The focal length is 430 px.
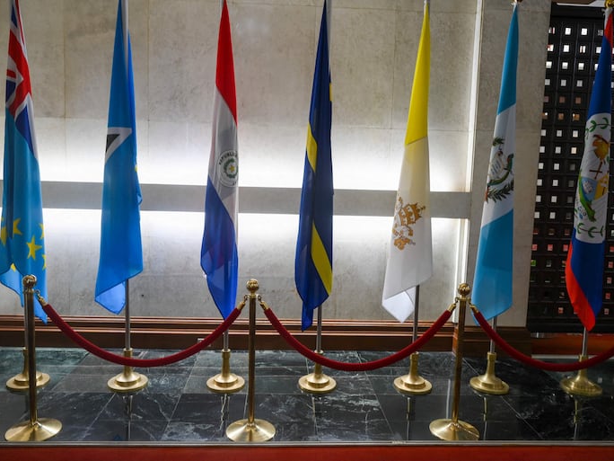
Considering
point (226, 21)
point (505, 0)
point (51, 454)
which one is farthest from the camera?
point (505, 0)

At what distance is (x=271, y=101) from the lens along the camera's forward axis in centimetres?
484

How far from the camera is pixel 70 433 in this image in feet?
10.5

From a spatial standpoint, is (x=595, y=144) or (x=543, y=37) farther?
(x=543, y=37)

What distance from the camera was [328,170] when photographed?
3.86 meters

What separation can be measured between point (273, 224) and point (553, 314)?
374 cm

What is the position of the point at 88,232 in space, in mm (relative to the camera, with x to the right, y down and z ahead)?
(-2478, 20, 4879)

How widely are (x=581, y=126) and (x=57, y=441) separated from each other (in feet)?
20.6

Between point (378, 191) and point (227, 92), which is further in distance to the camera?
point (378, 191)

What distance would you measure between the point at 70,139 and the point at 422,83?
377 cm

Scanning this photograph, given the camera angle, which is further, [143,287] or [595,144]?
[143,287]

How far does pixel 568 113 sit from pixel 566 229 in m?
1.42

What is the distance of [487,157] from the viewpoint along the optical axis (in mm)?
4870

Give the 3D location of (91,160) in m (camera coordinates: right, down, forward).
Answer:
(-2.41, -0.78, 4.81)

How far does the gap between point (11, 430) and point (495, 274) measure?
13.7 feet

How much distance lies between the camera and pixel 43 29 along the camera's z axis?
4.62 m

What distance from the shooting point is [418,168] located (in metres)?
3.93

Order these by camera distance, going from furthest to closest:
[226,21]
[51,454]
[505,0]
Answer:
[505,0], [226,21], [51,454]

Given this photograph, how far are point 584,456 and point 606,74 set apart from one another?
3.25 metres

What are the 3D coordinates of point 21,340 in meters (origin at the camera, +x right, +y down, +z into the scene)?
(-3.21, 1.23, 4.82)

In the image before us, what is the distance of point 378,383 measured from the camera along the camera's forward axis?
423 centimetres

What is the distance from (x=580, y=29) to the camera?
17.2 feet

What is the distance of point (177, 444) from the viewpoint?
119 inches
